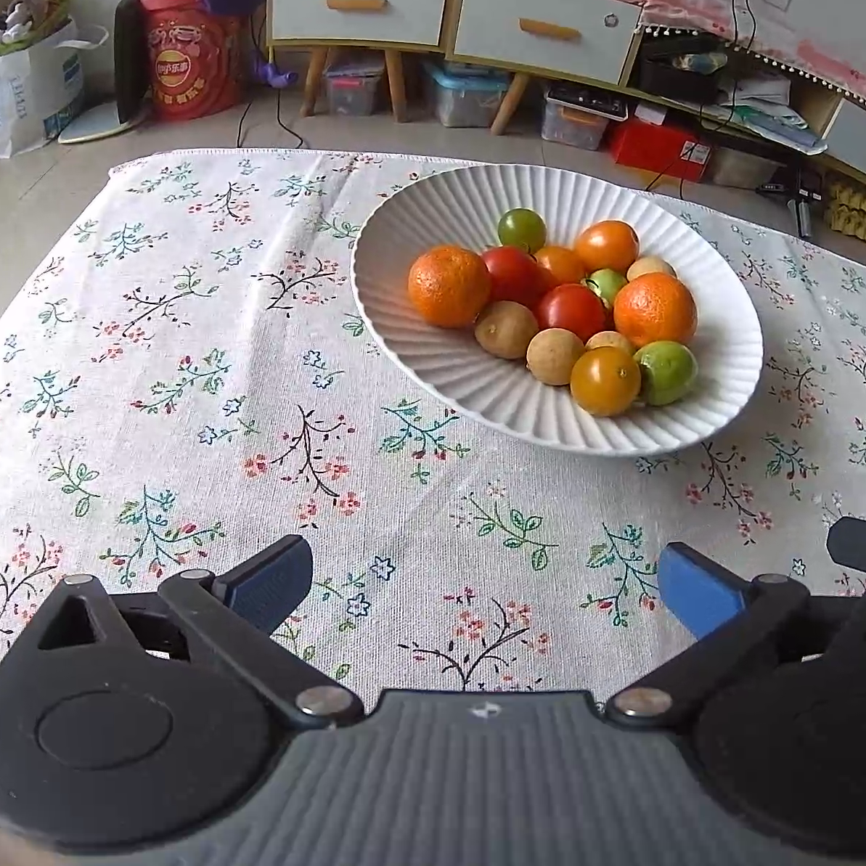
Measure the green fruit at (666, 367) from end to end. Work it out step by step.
Actual size ≈ 2.6 cm
Opposite edges: (662, 341), (673, 401)
Size in the image = √((673 − 662)² + (401 − 341)²) = 61 px
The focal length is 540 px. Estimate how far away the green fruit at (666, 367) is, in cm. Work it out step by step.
Distance from the camera = focal length × actual size / size in the image = 540 × 2.6 / 61 = 23.0 cm
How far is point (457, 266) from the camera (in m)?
0.225
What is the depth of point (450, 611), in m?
0.194
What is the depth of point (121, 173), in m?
0.329
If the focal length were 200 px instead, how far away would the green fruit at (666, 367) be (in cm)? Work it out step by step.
Distance from the camera = focal length × actual size / size in the image = 200 × 2.6 / 61 = 8.5 cm
